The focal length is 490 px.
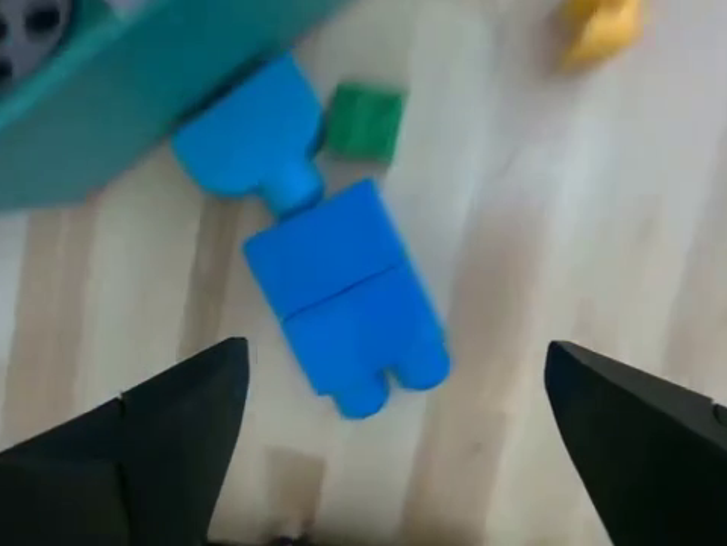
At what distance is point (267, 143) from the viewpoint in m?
0.213

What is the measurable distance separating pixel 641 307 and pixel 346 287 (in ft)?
0.493

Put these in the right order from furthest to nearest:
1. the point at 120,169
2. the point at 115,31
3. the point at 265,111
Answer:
the point at 120,169, the point at 265,111, the point at 115,31

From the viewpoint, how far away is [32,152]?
15.2cm

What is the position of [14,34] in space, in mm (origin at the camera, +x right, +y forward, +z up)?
(-151, 209, 103)

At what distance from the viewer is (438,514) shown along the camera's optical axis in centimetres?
25.9

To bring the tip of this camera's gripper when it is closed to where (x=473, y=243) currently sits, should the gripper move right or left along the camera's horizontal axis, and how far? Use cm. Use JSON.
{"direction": "right", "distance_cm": 4.6}

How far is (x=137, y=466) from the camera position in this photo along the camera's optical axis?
2.42 inches

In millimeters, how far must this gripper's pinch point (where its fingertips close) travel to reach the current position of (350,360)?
112

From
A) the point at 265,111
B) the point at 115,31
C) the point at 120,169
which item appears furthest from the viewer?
the point at 120,169

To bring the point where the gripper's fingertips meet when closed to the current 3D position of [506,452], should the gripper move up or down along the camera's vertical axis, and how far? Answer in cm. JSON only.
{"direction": "down", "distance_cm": 7.4}

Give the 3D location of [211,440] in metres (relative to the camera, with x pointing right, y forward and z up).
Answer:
(-0.026, 0.084, -0.029)

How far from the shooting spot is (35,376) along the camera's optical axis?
258 millimetres

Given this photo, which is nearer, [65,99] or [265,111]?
[65,99]

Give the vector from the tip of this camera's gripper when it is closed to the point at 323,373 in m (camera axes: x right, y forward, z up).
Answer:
(-0.026, 0.111, -0.026)

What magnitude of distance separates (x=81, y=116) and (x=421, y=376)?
0.166 meters

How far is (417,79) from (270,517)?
0.238m

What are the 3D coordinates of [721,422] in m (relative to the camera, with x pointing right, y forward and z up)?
(0.050, 0.070, -0.021)

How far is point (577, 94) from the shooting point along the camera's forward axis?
240mm

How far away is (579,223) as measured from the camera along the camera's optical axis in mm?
245

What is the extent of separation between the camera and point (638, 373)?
8.9 centimetres

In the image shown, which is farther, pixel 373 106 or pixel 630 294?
pixel 630 294

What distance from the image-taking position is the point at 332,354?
21.9 cm

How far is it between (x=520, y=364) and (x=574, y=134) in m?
0.117

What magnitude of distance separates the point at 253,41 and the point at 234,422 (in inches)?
6.18

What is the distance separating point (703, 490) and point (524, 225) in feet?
0.626

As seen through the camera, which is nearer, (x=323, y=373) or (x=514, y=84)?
(x=323, y=373)
